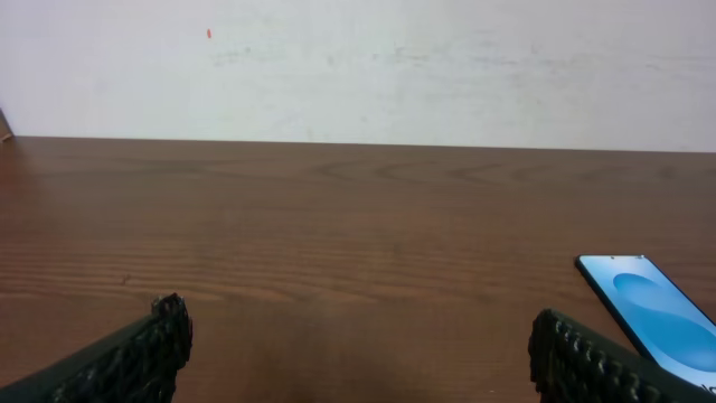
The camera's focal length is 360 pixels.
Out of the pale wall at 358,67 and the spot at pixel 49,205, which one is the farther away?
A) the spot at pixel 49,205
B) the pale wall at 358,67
B)

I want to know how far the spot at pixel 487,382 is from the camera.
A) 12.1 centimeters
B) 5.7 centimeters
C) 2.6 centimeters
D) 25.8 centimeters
D)

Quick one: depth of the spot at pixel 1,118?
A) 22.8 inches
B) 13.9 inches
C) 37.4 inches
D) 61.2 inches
A)

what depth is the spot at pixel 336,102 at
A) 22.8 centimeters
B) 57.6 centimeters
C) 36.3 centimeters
B)

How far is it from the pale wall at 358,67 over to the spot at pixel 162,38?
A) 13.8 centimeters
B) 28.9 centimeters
B)

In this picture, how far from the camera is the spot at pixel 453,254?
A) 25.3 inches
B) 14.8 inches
B)

